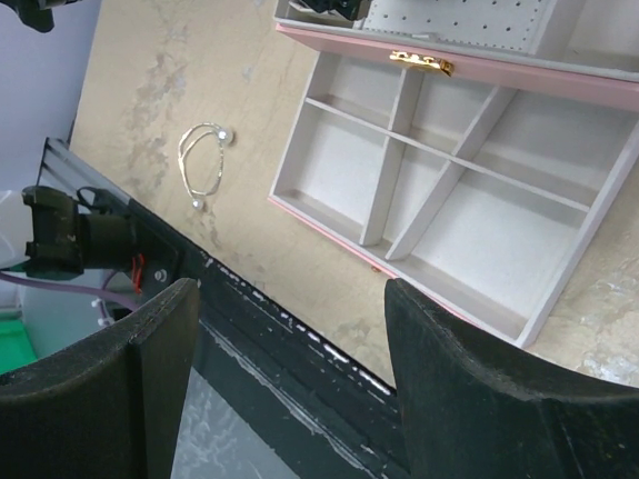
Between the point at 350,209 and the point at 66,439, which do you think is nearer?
the point at 66,439

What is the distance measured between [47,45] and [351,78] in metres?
0.53

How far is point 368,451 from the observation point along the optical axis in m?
0.36

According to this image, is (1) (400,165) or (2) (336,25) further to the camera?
(1) (400,165)

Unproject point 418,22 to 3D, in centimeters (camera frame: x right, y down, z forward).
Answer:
(5.4, -11.9, 26.5)

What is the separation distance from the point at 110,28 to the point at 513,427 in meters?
0.71

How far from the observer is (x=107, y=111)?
623 millimetres

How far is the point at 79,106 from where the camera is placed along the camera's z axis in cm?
67.4

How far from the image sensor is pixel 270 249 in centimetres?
43.3

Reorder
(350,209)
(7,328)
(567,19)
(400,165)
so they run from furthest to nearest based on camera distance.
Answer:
(7,328)
(350,209)
(400,165)
(567,19)

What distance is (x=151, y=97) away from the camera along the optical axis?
0.56m

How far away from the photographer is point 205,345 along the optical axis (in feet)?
1.56

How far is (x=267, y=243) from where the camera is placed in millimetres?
436

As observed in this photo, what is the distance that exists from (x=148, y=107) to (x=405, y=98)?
14.12 inches

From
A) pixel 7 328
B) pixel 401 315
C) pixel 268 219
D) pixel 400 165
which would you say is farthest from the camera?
pixel 7 328

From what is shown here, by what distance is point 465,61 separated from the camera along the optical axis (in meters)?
0.25

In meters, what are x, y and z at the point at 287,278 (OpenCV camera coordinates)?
(-0.029, 0.034, 0.419)

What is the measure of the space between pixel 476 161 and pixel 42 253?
38.0 cm

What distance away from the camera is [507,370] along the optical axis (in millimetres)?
79

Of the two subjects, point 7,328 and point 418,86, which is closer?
point 418,86

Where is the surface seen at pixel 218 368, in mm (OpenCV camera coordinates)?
(-98, 124, 461)

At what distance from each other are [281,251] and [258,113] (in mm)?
131

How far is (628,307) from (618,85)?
12.7 centimetres
